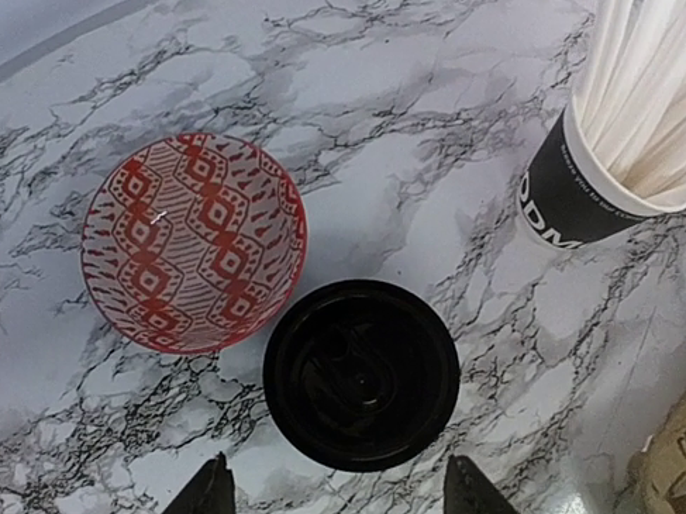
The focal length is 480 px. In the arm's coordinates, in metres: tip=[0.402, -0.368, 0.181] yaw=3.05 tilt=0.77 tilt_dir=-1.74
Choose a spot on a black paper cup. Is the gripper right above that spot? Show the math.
Black paper cup: at (574, 204)
Where the gripper would land: (321, 438)
Error right in the image ≈ 0.134 m
Error up in the image ≈ 0.110 m
Image right, in the arm's axes = (cos(yaw), sin(yaw)) = (cos(3.05), sin(3.05)) = (-0.996, 0.091)
Image up, in the arm's axes = (-sin(yaw), cos(yaw)) = (-0.091, -0.996)
Move = error right * image right + error up * image up = 0.134 * (-0.996, 0.091) + 0.110 * (-0.091, -0.996) = (-0.143, -0.097) m
Target = tip + move = (0.402, -0.368) + (-0.143, -0.097) = (0.259, -0.465) m
Distance to move = sqrt((-0.143)^2 + (-0.097)^2) = 0.173 m
Lined up (within 0.02 m)? 0.173 >= 0.02, so no
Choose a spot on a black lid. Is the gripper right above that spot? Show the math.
Black lid: at (361, 369)
Where the gripper would land: (321, 438)
Error right in the image ≈ 0.020 m
Error up in the image ≈ 0.033 m
Image right, in the arm's axes = (cos(yaw), sin(yaw)) = (cos(3.05), sin(3.05)) = (-0.996, 0.091)
Image up, in the arm's axes = (-sin(yaw), cos(yaw)) = (-0.091, -0.996)
Move = error right * image right + error up * image up = 0.020 * (-0.996, 0.091) + 0.033 * (-0.091, -0.996) = (-0.023, -0.031) m
Target = tip + move = (0.402, -0.368) + (-0.023, -0.031) = (0.379, -0.399) m
Distance to move = sqrt((-0.023)^2 + (-0.031)^2) = 0.039 m
Lined up (within 0.02 m)? 0.039 >= 0.02, so no
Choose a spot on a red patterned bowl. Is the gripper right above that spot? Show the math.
Red patterned bowl: at (195, 235)
Where the gripper would land: (321, 438)
Error right in the image ≈ -0.073 m
Error up in the image ≈ 0.113 m
Image right, in the arm's axes = (cos(yaw), sin(yaw)) = (cos(3.05), sin(3.05)) = (-0.996, 0.091)
Image up, in the arm's axes = (-sin(yaw), cos(yaw)) = (-0.091, -0.996)
Move = error right * image right + error up * image up = -0.073 * (-0.996, 0.091) + 0.113 * (-0.091, -0.996) = (0.062, -0.119) m
Target = tip + move = (0.402, -0.368) + (0.062, -0.119) = (0.464, -0.487) m
Distance to move = sqrt(0.062^2 + (-0.119)^2) = 0.134 m
Lined up (within 0.02 m)? 0.134 >= 0.02, so no
